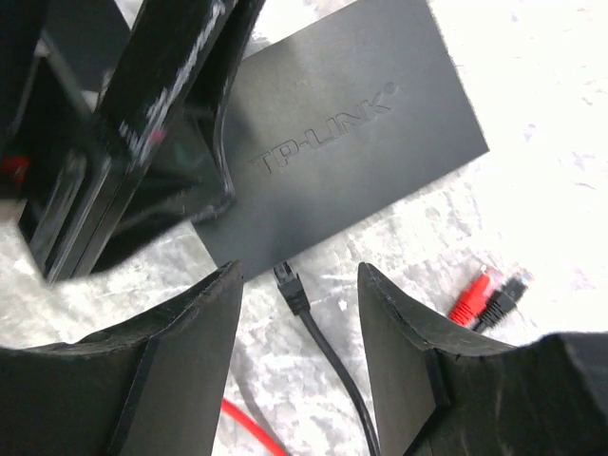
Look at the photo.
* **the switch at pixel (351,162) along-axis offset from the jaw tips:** 68 mm.
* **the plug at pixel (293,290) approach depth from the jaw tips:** 26 mm.
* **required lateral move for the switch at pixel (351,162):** Right.
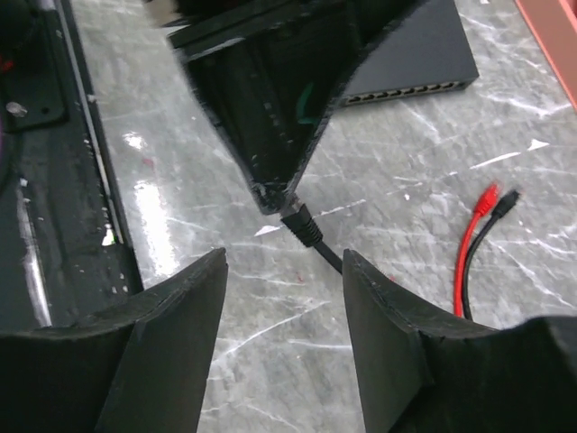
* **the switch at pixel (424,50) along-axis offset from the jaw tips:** 269 mm.
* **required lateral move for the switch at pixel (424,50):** Right.
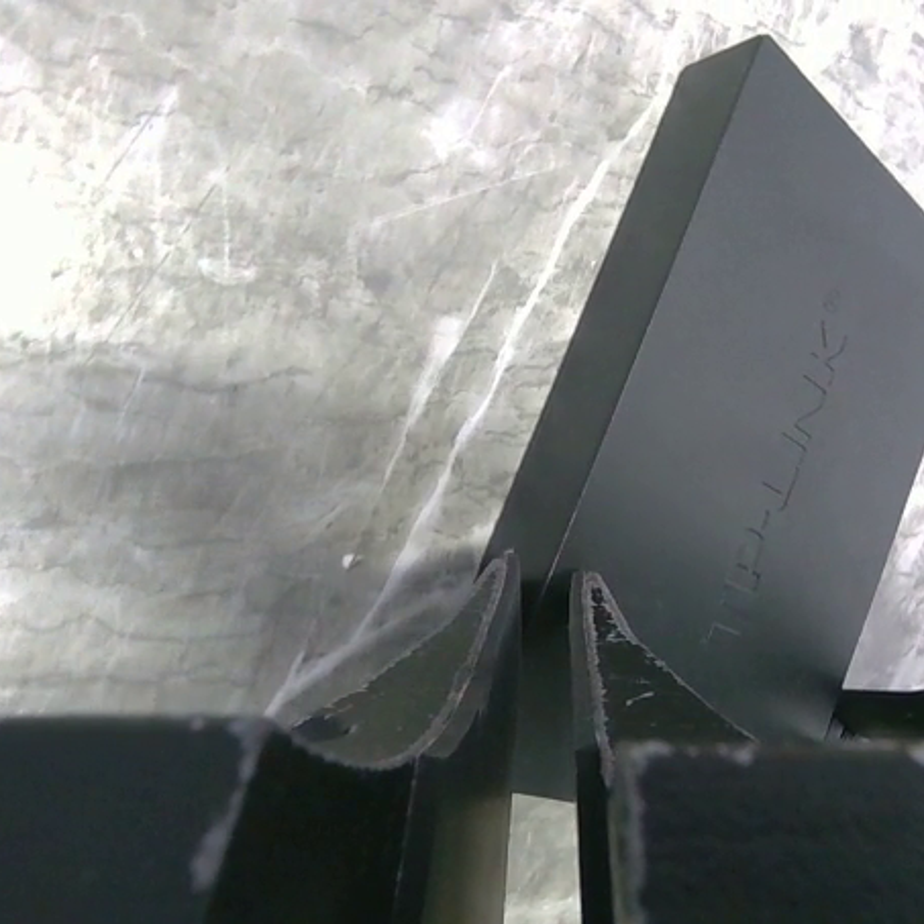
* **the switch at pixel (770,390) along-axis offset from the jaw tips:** 47 mm.
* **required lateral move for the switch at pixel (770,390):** Right.
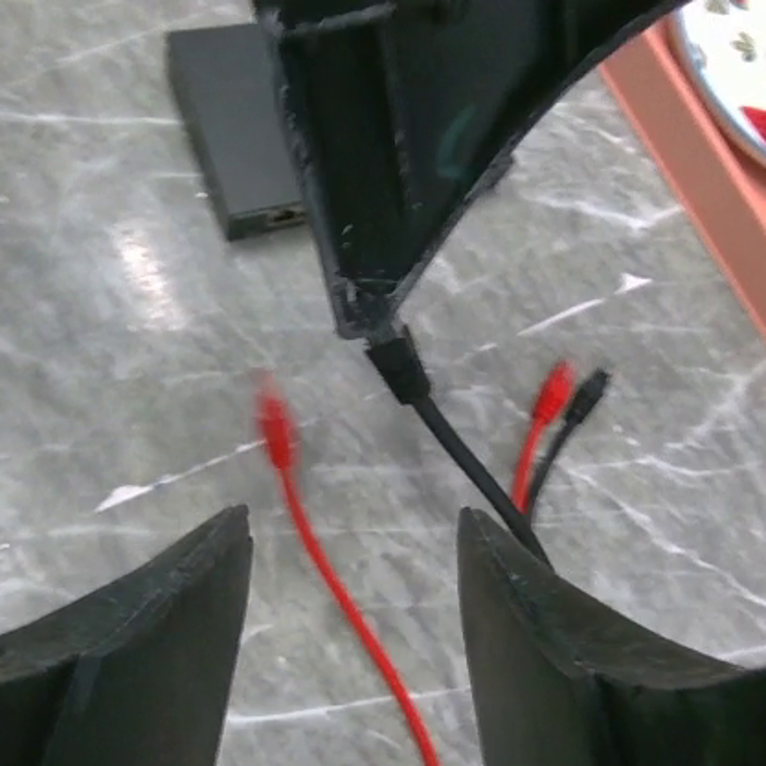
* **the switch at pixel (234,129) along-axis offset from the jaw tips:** 248 mm.
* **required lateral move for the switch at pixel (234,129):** Left.
